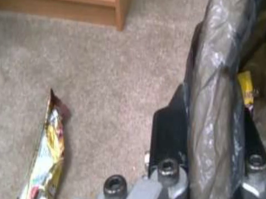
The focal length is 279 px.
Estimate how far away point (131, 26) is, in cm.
81.0
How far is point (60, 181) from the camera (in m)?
0.528
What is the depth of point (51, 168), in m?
0.521
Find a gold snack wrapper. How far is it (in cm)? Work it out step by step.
Position in the image: (44, 157)
Opposite edges: (34, 158), (63, 166)
Span in the image = sqrt((63 - 34)^2 + (166 - 158)^2) = 30 px
Real span: about 6.0 cm
Depth = focal length * real span / span in the image = 279 * 6.0 / 30 = 55.8 cm
